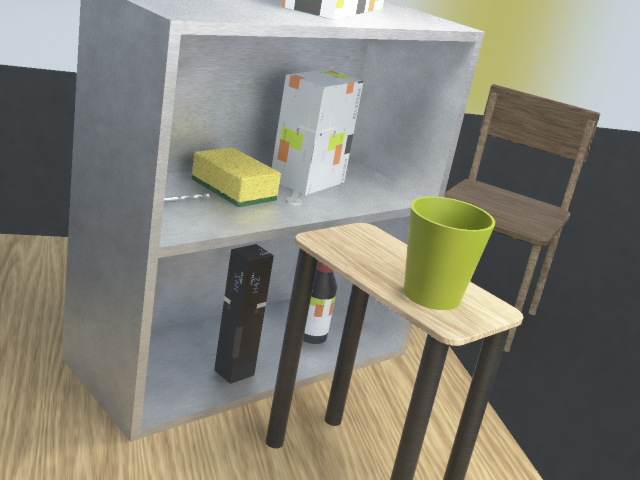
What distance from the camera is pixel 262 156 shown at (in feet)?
4.16

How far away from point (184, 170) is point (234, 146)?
0.286ft

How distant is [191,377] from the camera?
1176mm

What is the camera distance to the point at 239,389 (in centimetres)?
116.9

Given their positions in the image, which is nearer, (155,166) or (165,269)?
(155,166)

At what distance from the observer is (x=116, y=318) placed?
1.03 metres

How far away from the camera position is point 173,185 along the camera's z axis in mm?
1132

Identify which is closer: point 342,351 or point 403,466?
point 403,466

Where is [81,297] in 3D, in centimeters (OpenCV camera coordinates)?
(-31.8, 7.7, 110.5)

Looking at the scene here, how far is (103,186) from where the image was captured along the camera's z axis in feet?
3.31

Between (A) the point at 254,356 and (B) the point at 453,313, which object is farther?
(A) the point at 254,356

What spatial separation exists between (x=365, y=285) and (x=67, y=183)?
3.14 m

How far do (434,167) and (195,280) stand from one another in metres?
0.41

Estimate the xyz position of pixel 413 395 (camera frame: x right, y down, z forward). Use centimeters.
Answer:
(9.8, 16.3, 86.9)

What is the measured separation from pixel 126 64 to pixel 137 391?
1.295ft

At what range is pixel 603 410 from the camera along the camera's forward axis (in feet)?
9.14

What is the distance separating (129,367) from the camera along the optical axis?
3.349ft
